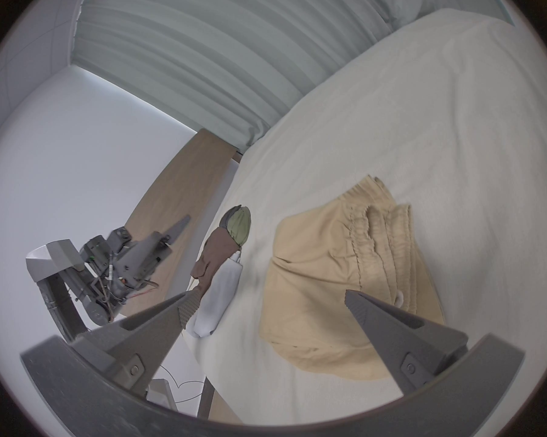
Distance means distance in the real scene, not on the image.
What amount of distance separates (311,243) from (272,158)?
21.87 inches

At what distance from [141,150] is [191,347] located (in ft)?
4.27

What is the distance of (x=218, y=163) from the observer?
4.041 feet

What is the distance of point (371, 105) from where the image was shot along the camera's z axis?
0.31 metres

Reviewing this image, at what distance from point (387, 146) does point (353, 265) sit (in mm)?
218

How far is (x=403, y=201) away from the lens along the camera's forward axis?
174 millimetres

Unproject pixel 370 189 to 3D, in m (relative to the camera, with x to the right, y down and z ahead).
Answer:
(0.137, -0.040, 0.200)

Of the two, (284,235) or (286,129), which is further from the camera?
(286,129)

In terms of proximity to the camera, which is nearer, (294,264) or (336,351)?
(336,351)

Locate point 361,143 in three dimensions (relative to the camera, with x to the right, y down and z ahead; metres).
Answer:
(0.187, -0.158, 0.289)

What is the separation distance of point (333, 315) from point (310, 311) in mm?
33

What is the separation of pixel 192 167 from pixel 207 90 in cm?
61.9

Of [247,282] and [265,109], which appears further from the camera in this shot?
[265,109]

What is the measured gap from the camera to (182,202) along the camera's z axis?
96.6 cm

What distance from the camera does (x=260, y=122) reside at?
1.15 m

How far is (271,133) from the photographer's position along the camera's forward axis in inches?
39.82

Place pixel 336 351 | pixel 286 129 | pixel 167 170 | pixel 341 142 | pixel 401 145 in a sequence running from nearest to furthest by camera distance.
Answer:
pixel 336 351, pixel 401 145, pixel 341 142, pixel 286 129, pixel 167 170

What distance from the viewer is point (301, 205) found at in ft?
1.17

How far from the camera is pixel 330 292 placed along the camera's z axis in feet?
0.60

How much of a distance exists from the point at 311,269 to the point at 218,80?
1.33 m

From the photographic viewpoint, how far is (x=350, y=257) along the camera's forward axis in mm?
187

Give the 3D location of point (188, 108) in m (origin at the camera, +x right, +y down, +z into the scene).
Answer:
(-0.711, -0.911, 1.041)

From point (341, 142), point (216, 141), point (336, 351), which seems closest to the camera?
point (336, 351)
